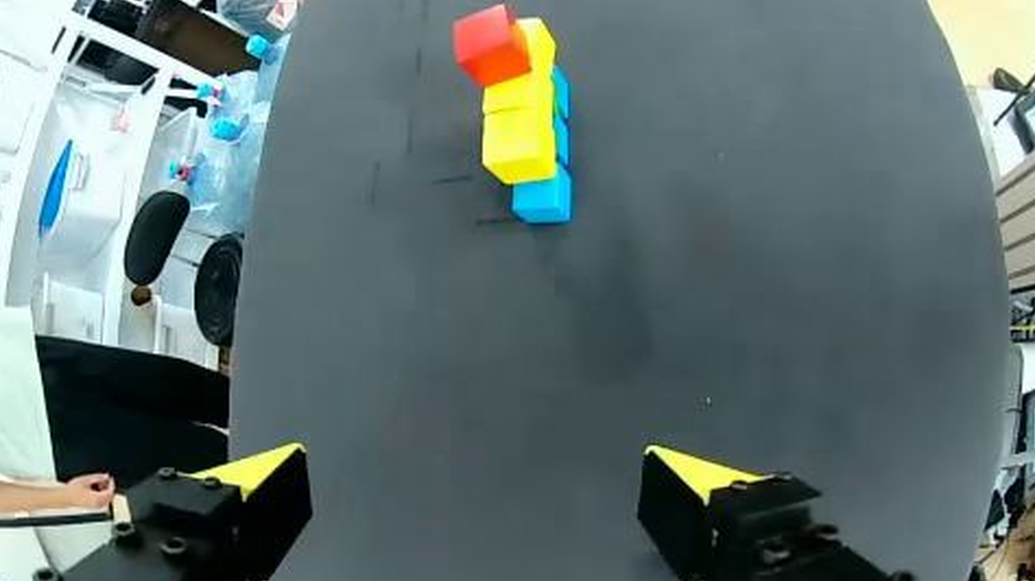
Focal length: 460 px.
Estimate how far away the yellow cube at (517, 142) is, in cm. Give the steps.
Real size ≈ 3.8 cm
Endpoints: (515, 109), (521, 181)
Apparent size = √((521 − 515)² + (181 − 109)²) = 72 px
Depth = focal length × real size / apparent size = 460 × 3.8 / 72 = 24.3 cm
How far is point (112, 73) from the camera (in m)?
1.25
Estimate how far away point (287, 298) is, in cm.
41.2
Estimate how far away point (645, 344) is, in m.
0.26
